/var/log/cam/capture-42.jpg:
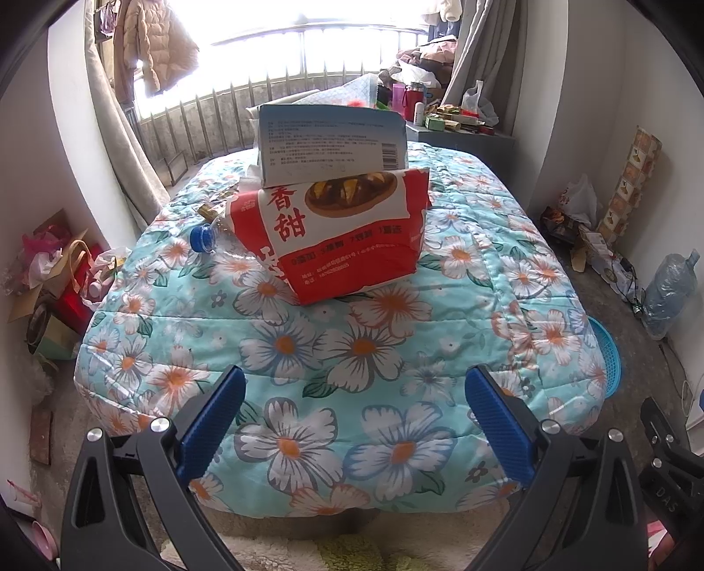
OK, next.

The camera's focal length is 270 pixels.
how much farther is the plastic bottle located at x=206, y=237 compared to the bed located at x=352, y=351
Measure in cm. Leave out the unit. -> 5.5
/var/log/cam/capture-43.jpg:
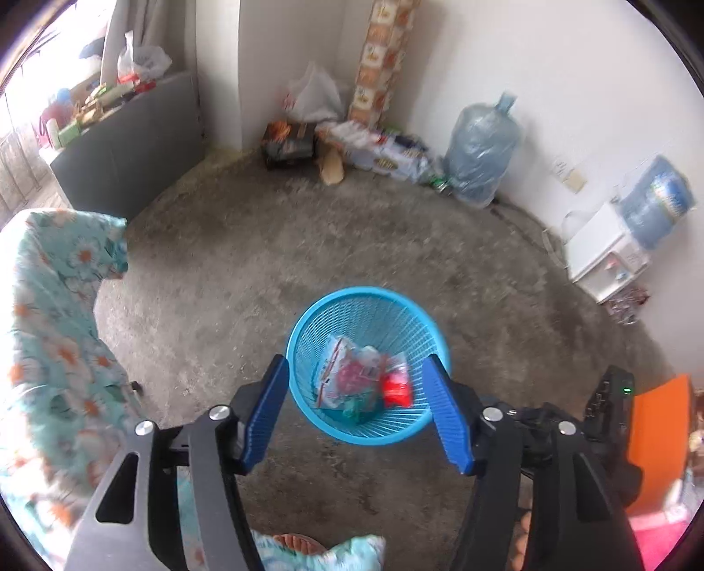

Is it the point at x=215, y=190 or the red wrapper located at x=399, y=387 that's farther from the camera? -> point at x=215, y=190
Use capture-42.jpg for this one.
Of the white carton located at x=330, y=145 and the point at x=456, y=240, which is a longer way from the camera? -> point at x=456, y=240
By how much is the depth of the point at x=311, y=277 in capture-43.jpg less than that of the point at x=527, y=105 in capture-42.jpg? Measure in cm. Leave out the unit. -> 18.9
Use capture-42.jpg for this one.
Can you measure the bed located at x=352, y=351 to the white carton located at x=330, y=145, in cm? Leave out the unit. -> 16.8
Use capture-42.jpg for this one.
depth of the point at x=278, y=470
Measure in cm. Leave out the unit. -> 14.7
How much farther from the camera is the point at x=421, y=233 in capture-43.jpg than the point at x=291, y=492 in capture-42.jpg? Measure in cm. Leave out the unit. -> 71.9
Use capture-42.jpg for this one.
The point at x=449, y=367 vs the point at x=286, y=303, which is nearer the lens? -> point at x=449, y=367
